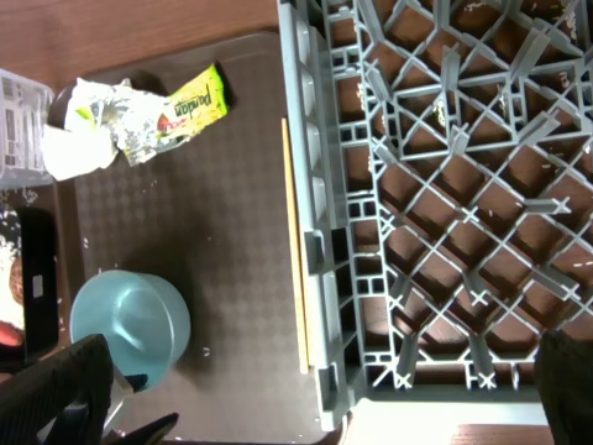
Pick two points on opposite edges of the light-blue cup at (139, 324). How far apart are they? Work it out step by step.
Actual span ≈ 11.7 cm
Opposite edges: (83, 287), (182, 352)
Span in pixels = √((182 − 83)² + (352 − 287)²) = 118 px
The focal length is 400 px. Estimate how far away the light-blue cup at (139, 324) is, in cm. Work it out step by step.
Depth = focal length × actual span / span in pixels = 400 × 11.7 / 118 = 39.7 cm
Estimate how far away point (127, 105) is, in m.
0.403
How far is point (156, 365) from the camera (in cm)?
40.2
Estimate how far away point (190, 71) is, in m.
0.404
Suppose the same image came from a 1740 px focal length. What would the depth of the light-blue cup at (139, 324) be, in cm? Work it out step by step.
Depth = focal length × actual span / span in pixels = 1740 × 11.7 / 118 = 172.5 cm
